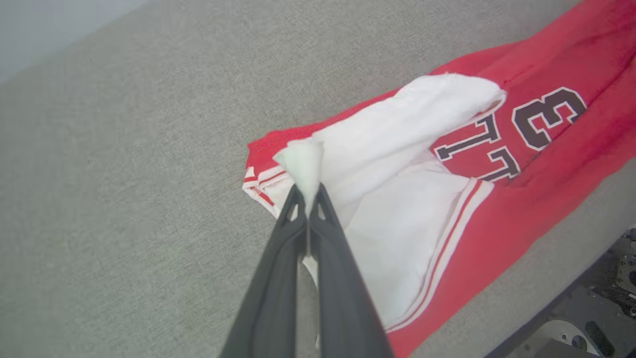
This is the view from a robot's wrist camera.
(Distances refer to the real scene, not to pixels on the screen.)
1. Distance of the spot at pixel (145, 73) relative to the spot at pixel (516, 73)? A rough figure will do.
15 in.
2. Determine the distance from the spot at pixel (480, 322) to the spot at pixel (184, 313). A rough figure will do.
9 in.
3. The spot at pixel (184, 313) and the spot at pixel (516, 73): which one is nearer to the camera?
The spot at pixel (184, 313).
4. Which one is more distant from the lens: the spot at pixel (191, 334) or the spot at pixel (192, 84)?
The spot at pixel (192, 84).
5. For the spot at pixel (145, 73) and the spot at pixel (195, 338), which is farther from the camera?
The spot at pixel (145, 73).
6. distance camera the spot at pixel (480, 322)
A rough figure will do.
7 in.
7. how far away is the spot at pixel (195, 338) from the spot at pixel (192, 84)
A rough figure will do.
9 in.
